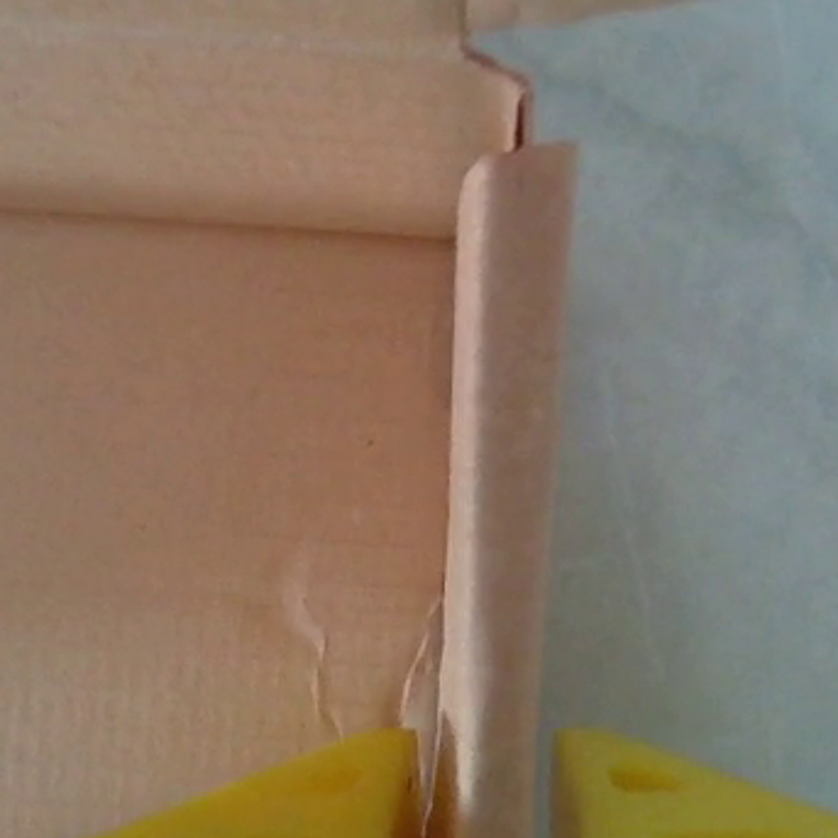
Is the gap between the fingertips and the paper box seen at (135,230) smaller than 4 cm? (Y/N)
N
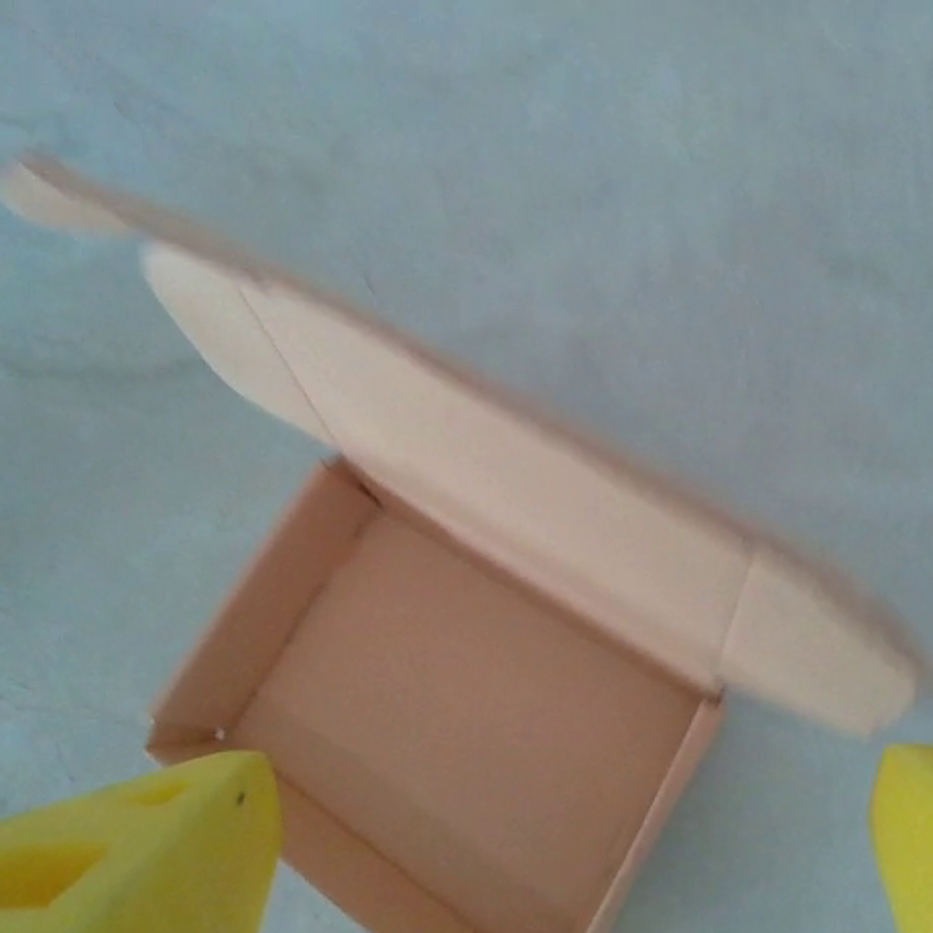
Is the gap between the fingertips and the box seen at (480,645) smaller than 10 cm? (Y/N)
N
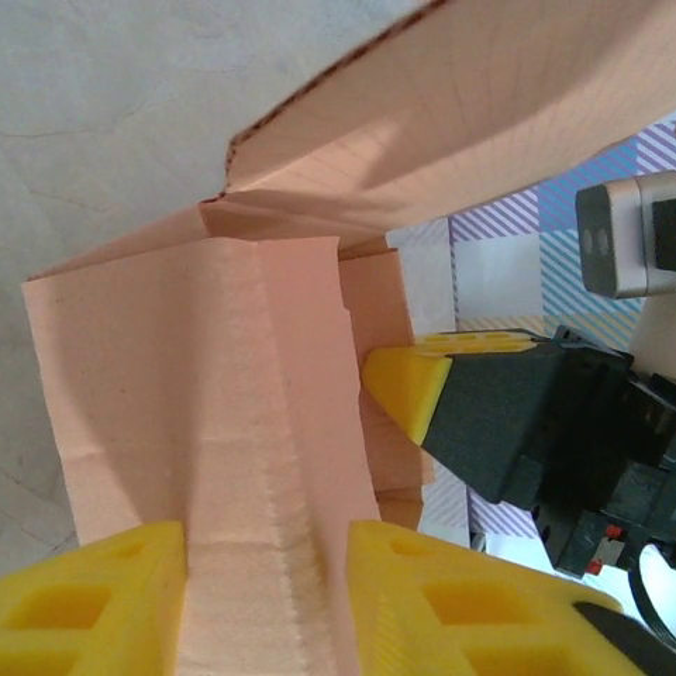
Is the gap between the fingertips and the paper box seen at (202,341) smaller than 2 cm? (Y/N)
N
